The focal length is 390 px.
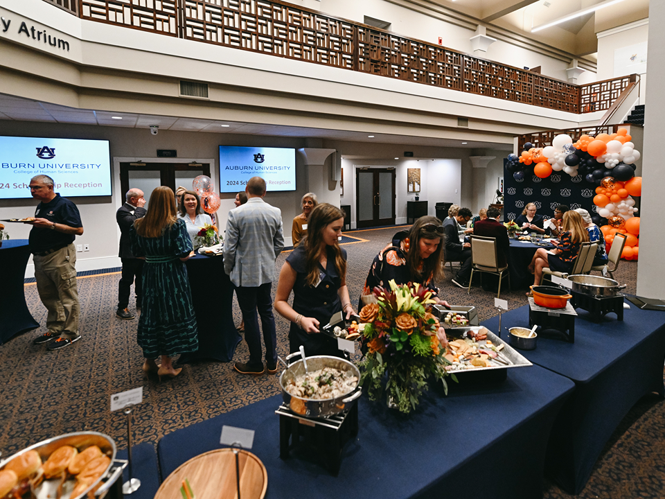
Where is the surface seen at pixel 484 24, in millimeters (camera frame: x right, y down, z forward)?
(5317, -7840, 13535)

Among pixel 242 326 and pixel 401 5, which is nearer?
pixel 242 326

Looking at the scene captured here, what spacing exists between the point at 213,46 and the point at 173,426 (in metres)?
5.25

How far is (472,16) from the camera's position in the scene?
13217 mm

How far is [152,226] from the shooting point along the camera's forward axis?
112 inches

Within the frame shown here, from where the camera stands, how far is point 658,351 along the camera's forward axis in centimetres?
259

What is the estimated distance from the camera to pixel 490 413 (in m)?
1.44

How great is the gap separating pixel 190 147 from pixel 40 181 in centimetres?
491

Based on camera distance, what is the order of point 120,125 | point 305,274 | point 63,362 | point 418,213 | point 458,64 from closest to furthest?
point 305,274 → point 63,362 → point 120,125 → point 458,64 → point 418,213

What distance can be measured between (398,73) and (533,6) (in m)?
10.2

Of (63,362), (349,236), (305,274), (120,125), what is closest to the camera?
(305,274)

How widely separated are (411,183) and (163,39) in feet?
36.1

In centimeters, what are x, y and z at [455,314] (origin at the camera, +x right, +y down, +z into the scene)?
(66, 35, 208)

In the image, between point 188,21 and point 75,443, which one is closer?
point 75,443

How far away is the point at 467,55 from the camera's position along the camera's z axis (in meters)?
9.25

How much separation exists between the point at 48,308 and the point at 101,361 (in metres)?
0.97

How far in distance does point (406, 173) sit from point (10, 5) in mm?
12398

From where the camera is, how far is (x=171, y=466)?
1.18m

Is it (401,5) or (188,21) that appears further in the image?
(401,5)

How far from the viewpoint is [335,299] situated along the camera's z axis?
222 centimetres

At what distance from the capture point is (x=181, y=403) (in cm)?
290

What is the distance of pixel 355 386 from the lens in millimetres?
1251

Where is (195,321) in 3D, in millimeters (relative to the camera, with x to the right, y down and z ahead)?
(-1146, 608, 3307)
